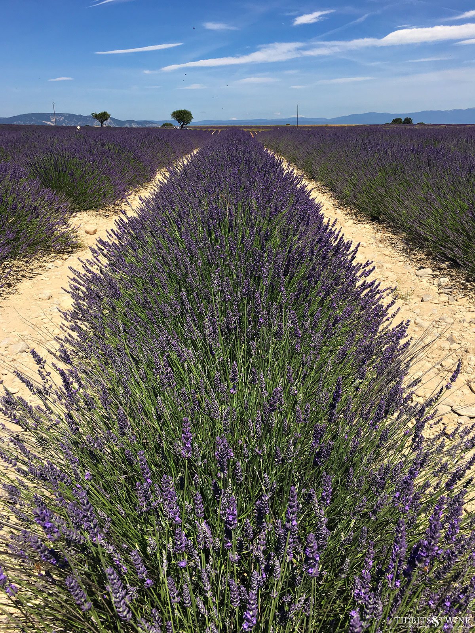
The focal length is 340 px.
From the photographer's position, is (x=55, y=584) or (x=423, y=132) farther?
(x=423, y=132)

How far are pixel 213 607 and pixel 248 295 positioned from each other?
5.52 feet

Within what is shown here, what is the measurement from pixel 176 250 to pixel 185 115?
42.8m

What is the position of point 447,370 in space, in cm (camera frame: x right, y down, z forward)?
(152, 39, 246)

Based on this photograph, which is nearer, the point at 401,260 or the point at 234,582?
the point at 234,582

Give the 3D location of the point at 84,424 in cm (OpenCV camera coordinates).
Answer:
(-68, 48, 151)

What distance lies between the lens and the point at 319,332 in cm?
189

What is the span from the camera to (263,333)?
6.04 feet

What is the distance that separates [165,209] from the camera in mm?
3754

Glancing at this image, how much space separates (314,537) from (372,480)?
0.40 m

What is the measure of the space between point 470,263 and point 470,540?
3.72 m

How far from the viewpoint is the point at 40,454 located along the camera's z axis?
147 centimetres

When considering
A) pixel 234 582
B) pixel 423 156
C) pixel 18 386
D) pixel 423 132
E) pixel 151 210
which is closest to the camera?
pixel 234 582

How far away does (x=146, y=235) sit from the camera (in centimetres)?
323

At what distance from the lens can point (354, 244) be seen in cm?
536

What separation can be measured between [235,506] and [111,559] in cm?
42

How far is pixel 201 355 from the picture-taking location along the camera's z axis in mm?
1763

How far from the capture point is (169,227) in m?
3.36

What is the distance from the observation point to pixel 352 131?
1584cm

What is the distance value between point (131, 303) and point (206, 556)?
1.76 metres

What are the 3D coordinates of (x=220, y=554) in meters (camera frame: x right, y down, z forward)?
(-0.05, 0.68, 0.97)

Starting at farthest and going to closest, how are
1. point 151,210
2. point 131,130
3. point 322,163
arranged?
1. point 131,130
2. point 322,163
3. point 151,210

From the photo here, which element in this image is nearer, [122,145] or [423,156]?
[423,156]
